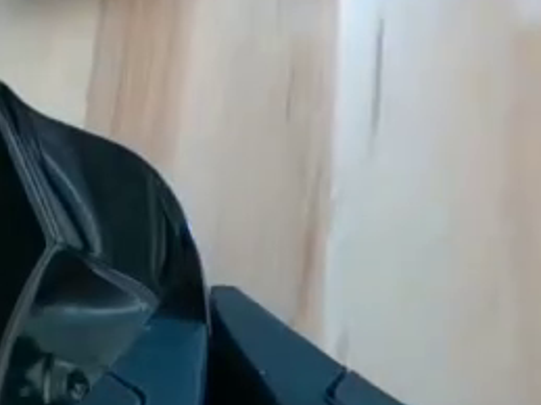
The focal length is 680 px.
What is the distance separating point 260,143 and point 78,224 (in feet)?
0.26

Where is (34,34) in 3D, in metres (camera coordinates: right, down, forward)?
(-0.077, -0.055, 0.214)

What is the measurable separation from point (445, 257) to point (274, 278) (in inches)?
1.63

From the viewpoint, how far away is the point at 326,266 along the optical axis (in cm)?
17.5

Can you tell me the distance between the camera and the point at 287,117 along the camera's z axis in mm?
192

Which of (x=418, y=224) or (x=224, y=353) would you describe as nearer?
(x=224, y=353)

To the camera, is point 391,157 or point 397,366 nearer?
point 397,366

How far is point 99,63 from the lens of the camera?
0.21m

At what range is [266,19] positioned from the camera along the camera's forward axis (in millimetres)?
205

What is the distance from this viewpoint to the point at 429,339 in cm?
16.6

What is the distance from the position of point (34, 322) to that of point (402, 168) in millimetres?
104

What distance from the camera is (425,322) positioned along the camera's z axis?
0.550 ft

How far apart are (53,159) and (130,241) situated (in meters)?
0.02

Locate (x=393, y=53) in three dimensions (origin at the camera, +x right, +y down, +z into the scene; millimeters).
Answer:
(33, -41, 196)

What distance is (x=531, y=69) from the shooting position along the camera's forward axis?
0.624 feet

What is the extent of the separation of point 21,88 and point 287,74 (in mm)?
83

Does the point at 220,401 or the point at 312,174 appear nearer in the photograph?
the point at 220,401

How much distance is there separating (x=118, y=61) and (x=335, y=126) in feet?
0.23

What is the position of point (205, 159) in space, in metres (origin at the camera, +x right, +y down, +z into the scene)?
(-0.019, -0.012, 0.190)

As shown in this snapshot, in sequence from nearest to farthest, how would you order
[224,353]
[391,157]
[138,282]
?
[224,353]
[138,282]
[391,157]

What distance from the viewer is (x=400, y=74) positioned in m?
0.19

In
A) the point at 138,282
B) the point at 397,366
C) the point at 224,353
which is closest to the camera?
the point at 224,353

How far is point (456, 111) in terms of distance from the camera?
7.39 inches
